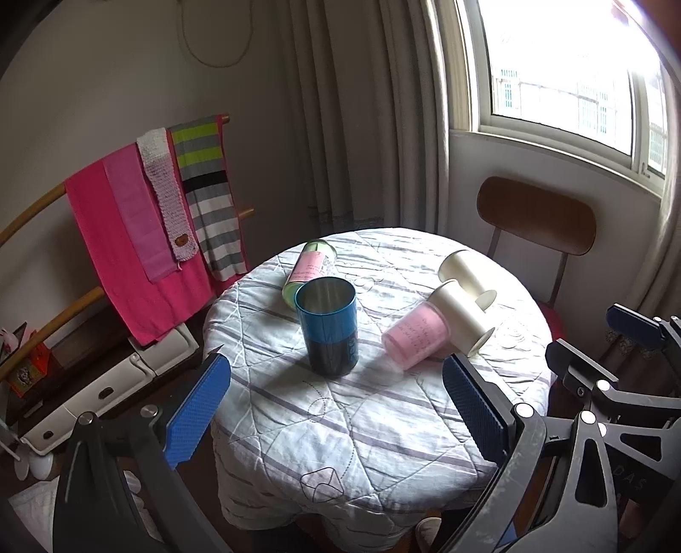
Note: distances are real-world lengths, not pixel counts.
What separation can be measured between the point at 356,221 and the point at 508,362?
1.102 metres

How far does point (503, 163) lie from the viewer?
0.711 meters

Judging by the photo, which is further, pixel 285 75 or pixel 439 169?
pixel 285 75

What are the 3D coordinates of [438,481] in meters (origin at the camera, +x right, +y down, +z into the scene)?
(0.101, 0.195, 0.183)

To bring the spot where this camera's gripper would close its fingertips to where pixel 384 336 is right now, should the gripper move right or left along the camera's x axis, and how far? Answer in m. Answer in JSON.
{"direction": "right", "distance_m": 0.059}

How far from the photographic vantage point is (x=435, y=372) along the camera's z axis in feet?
0.947

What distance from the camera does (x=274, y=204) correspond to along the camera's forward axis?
1471mm

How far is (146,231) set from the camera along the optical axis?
0.818 meters

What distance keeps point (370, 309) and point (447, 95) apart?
85.8 centimetres

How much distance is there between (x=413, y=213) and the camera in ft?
3.253

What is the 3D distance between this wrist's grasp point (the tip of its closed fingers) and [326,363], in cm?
17.3

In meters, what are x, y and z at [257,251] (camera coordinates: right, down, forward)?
(-0.457, -0.170, 1.494)

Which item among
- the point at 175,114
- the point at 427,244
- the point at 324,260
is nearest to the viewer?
the point at 324,260

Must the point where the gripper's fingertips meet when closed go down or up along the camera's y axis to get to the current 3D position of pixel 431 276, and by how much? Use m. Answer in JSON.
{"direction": "up", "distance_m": 0.041}

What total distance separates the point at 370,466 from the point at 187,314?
108.4cm

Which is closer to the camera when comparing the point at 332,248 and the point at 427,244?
the point at 332,248

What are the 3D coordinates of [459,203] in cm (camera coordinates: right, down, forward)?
(48.6, -29.9, 91.3)

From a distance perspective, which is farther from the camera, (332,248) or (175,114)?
(175,114)

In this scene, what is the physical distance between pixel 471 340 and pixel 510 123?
0.943 metres

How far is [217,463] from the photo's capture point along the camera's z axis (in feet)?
0.769

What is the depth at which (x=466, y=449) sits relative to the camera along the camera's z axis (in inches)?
7.92

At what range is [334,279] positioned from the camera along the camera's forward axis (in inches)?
11.61

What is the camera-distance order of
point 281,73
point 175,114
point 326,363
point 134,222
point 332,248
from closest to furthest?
point 326,363
point 332,248
point 134,222
point 175,114
point 281,73

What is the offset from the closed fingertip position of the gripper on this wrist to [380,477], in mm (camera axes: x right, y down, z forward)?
(44, 154, 66)

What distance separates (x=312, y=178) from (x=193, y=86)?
852mm

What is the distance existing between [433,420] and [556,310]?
2.754 ft

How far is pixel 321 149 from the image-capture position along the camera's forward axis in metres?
1.191
